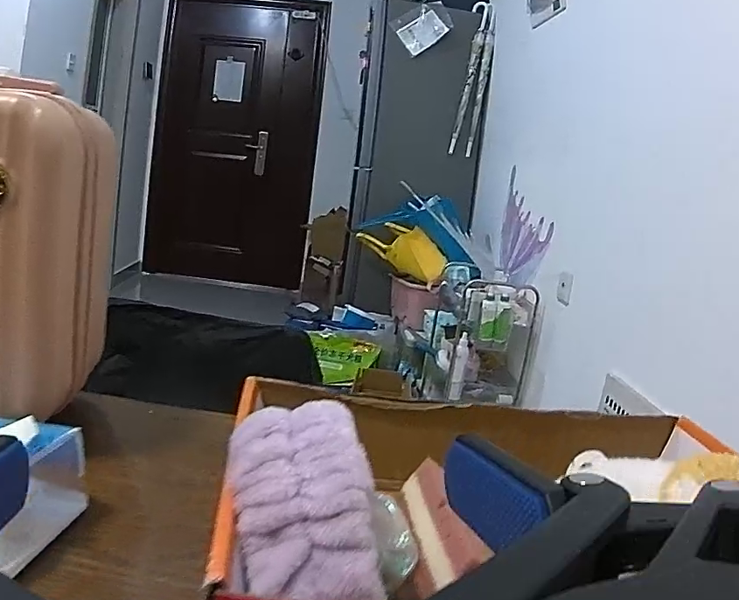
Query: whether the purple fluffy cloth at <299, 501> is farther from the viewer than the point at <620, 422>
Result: no
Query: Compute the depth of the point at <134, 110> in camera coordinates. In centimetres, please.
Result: 402.9 cm or so.
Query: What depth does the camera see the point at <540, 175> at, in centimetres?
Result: Somewhere near 216.9 cm.
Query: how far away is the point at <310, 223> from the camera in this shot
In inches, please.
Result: Approximately 187.1 in.
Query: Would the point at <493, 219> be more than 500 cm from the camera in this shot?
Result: no
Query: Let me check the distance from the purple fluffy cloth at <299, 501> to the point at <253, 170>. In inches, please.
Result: Roughly 181.4 in in a straight line.
